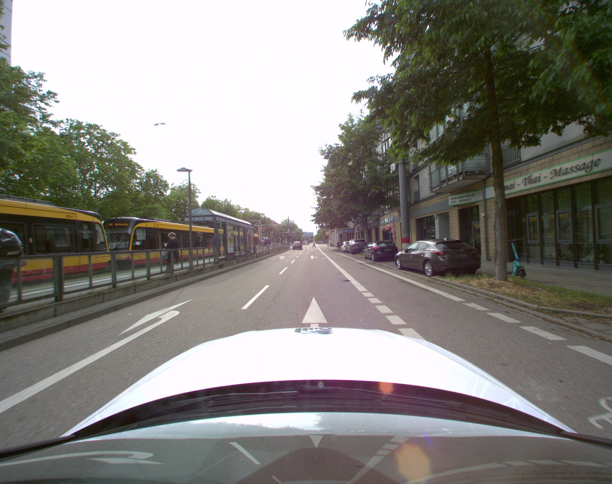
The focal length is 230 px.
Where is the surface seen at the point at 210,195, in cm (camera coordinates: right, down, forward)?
(-3192, -1424, 7293)

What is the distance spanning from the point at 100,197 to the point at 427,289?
54.9 metres

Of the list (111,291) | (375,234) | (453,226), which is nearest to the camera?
(111,291)

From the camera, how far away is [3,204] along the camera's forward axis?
27.1 feet

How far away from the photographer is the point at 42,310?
4.30m

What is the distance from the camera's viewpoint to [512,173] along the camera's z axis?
10292 mm

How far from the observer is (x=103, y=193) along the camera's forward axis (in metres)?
43.8

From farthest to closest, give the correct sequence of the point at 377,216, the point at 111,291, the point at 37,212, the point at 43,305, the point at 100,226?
the point at 377,216
the point at 100,226
the point at 37,212
the point at 111,291
the point at 43,305

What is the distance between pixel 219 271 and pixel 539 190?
14.3m

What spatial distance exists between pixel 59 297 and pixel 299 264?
11636 millimetres

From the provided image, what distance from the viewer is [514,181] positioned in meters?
10.1

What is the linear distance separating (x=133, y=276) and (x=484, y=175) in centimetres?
1551

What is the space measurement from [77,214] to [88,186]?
37.6 metres

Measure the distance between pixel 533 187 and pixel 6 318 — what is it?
15537mm

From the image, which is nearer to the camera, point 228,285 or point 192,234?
point 228,285

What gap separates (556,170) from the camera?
27.7 feet

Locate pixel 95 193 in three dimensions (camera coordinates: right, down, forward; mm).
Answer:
(-38646, -8308, 41122)

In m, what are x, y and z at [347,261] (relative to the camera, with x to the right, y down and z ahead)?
(2.91, 1.55, 17.67)

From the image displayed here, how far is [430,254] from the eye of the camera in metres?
8.65

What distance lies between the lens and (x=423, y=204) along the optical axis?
18.5 meters

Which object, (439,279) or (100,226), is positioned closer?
(439,279)

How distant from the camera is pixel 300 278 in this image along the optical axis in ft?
31.7

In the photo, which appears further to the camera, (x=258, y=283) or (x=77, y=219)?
(x=77, y=219)
